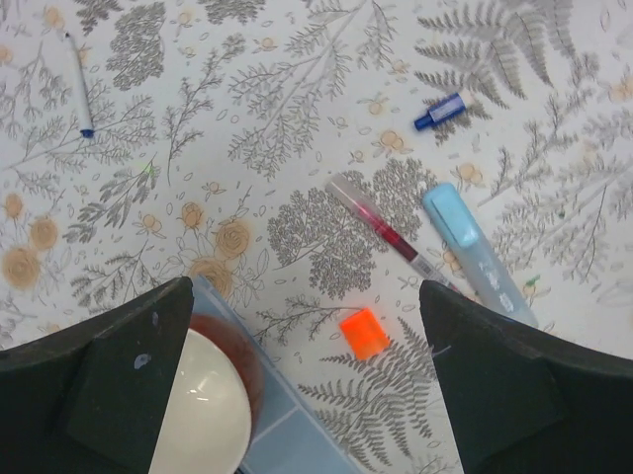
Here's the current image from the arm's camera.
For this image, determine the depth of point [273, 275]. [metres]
0.303m

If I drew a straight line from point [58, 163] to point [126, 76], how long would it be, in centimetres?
9.6cm

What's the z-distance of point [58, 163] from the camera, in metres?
0.332m

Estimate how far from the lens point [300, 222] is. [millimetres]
296mm

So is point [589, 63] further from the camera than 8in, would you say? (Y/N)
Y

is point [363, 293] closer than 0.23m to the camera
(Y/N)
N

